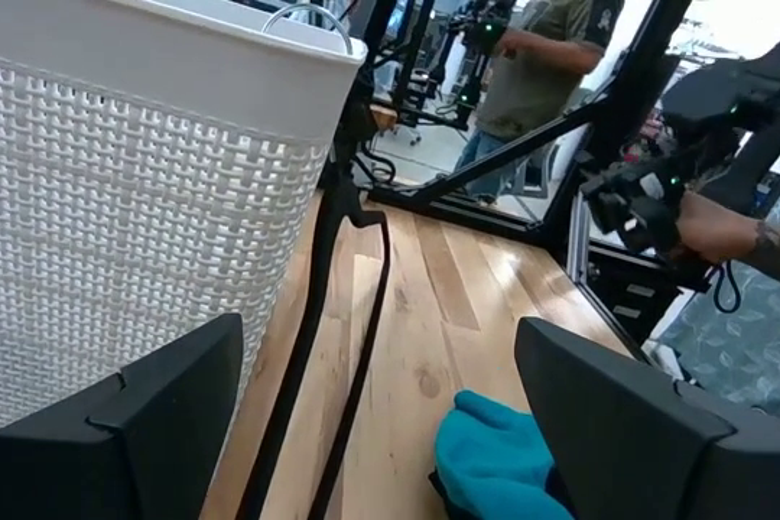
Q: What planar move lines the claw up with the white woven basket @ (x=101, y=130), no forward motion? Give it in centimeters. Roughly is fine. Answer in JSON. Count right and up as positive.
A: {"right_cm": -8, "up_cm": 5}
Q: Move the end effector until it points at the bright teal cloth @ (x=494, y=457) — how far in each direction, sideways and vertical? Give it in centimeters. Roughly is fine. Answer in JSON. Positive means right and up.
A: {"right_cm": 10, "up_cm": -18}
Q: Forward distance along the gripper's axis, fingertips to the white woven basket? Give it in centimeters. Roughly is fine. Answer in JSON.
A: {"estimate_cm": 5}
